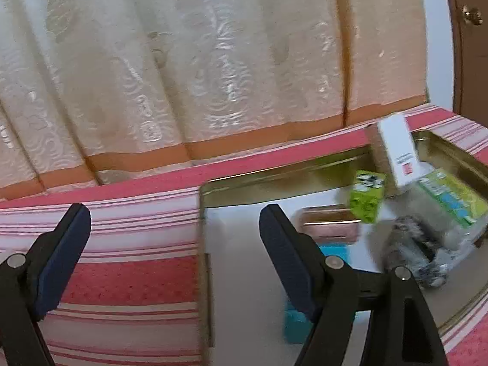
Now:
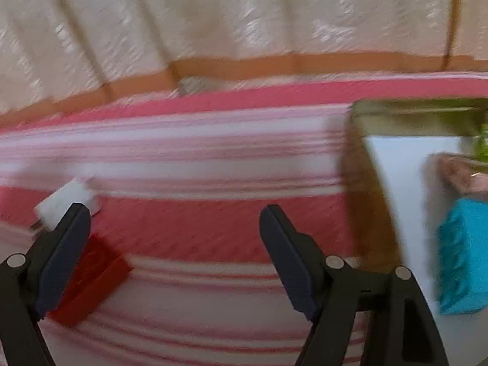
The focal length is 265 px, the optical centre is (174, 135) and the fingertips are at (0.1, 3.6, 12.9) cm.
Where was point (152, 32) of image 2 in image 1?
[70, 133]
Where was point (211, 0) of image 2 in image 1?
[112, 106]
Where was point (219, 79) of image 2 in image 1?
[126, 170]
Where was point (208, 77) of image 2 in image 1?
[117, 169]
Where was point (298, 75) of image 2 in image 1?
[192, 161]
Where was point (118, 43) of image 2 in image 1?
[44, 143]
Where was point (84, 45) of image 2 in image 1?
[20, 143]
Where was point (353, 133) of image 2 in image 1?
[201, 208]
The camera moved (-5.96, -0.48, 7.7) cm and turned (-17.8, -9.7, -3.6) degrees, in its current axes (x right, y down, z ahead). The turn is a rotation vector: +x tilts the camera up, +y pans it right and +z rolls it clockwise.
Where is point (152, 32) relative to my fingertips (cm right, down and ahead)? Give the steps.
Match in image 1: (70, 133)
Lens distortion: too large to triangulate
Estimated depth ≈ 29.7 cm
Right of the camera ≈ -2.6 cm
Down from the camera ≈ -12.3 cm
From the fingertips = (right, down, depth) - fingertips = (-2.6, -12.3, 29.7) - (0.1, 3.6, 12.9) = (-2.7, -15.9, 16.8) cm
Would the fingertips close on that exact spot? no
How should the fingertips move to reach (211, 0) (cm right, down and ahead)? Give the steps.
Match in image 1: (112, 106)
Lens distortion: too large to triangulate
Estimated depth ≈ 26.1 cm
Right of the camera ≈ 4.1 cm
Down from the camera ≈ -14.8 cm
From the fingertips = (right, down, depth) - fingertips = (4.1, -14.8, 26.1) - (0.1, 3.6, 12.9) = (4.0, -18.4, 13.2) cm
Would the fingertips close on that exact spot? no
